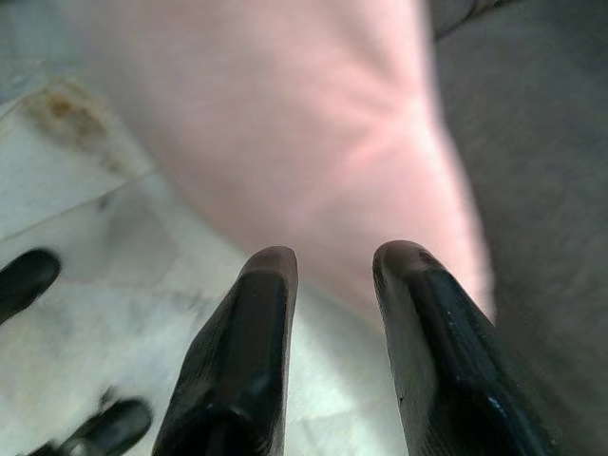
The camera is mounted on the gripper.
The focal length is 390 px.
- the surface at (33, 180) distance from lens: 65.9 centimetres.
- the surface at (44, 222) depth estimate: 64.4 centimetres.
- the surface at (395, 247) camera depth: 9.3 centimetres.
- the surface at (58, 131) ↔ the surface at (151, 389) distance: 48.9 centimetres.
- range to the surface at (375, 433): 66.7 centimetres.
